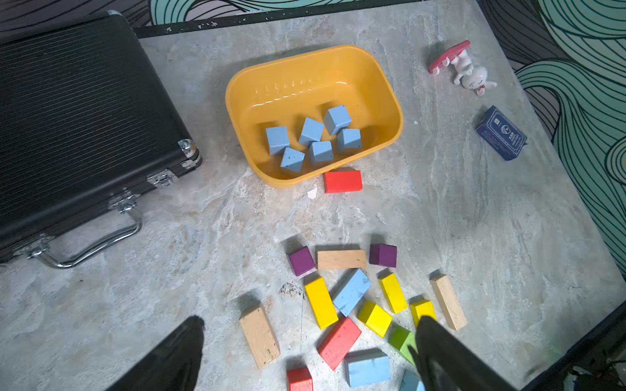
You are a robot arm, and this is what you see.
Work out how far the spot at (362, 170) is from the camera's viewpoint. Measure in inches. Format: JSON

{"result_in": 14.8}

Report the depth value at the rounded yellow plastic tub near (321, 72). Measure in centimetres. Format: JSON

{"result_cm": 36.5}

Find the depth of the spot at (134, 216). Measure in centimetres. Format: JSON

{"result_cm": 27.7}

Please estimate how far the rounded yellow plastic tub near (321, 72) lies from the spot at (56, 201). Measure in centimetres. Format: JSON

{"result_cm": 37.4}

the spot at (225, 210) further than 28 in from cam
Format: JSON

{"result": false}

